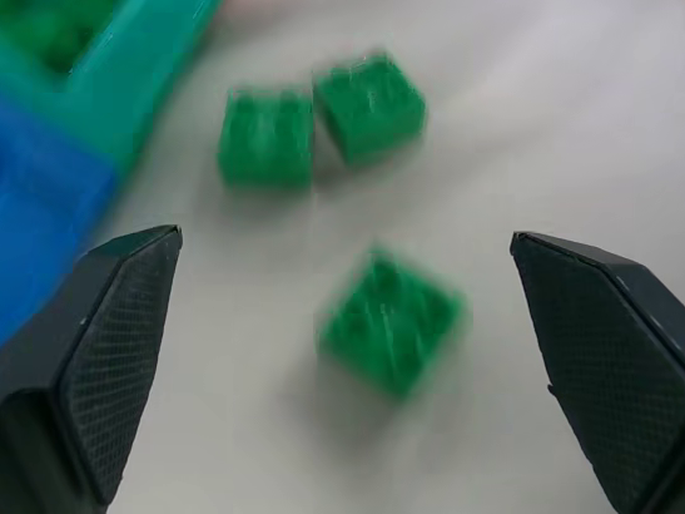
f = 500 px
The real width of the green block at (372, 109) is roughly 3 centimetres.
